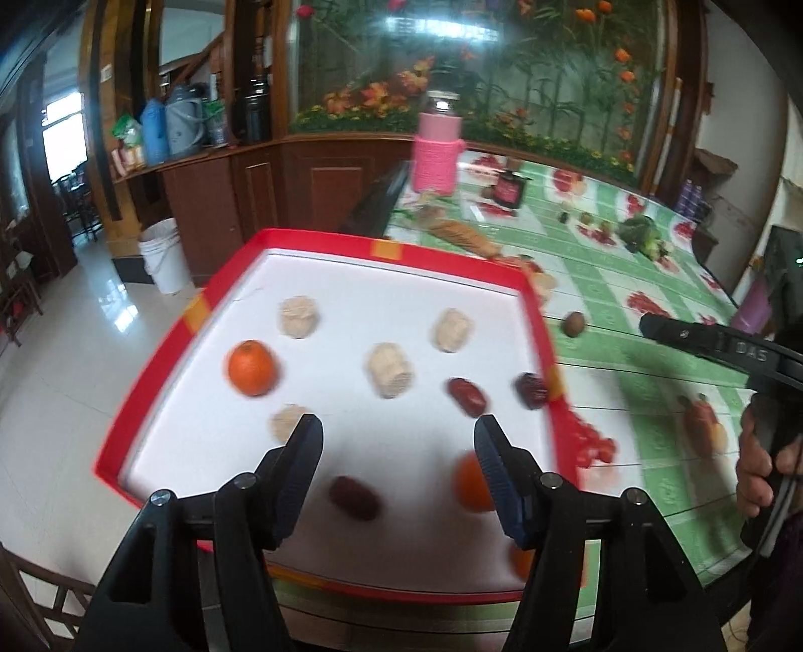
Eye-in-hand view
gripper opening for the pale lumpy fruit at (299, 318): 1 inch
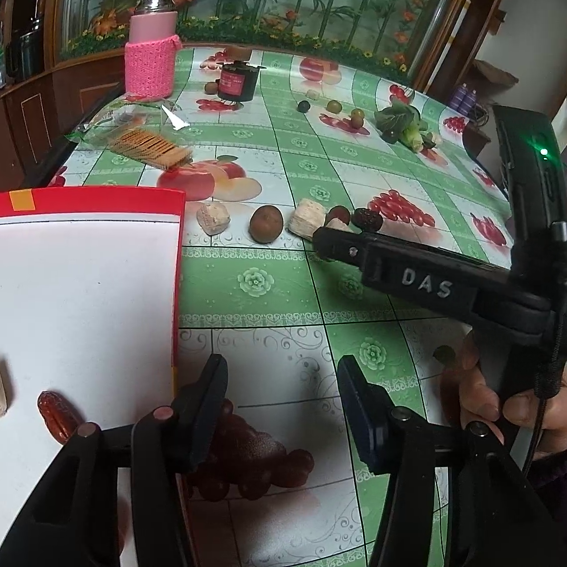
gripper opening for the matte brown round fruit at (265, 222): 1 inch
